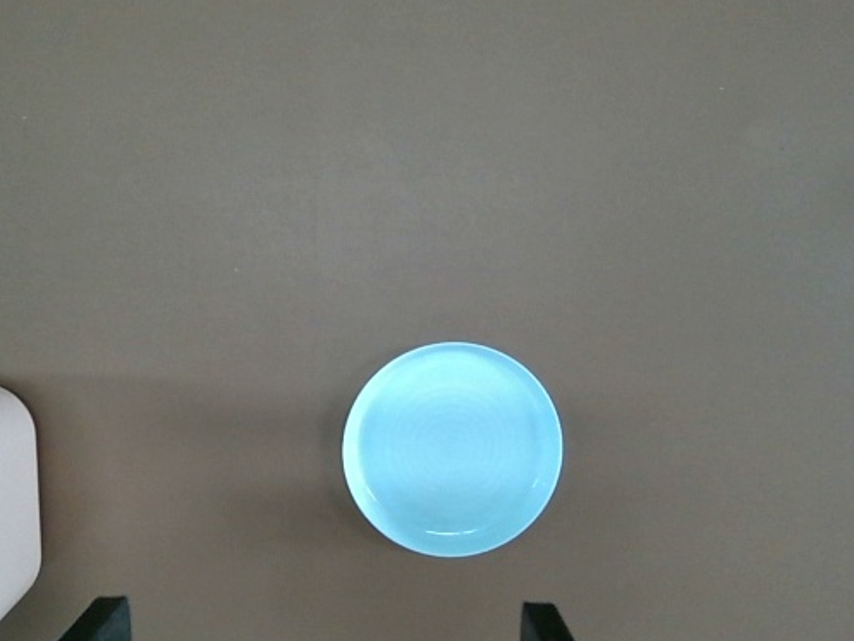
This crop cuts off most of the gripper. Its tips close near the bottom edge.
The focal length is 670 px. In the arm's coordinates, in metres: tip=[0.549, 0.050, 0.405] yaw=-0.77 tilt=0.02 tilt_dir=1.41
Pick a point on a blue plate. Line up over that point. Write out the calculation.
Blue plate: pixel (452, 432)
Going straight down, the gripper lands at: (364, 402)
Error right in the image ≈ 0.075 m
Error up in the image ≈ -0.028 m
Image right, in the arm's axes = (cos(yaw), sin(yaw)) = (cos(-0.77), sin(-0.77)) = (0.718, -0.696)
Image up, in the arm's axes = (-sin(yaw), cos(yaw)) = (0.696, 0.718)
Move = error right * image right + error up * image up = 0.075 * (0.718, -0.696) + (-0.028) * (0.696, 0.718) = (0.034, -0.072) m
New position = tip + move = (0.549, 0.050) + (0.034, -0.072) = (0.583, -0.022) m
Distance to move = sqrt(0.034^2 + (-0.072)^2) = 0.080 m
Lined up before the move (within 0.02 m)? 0.080 >= 0.02, so no
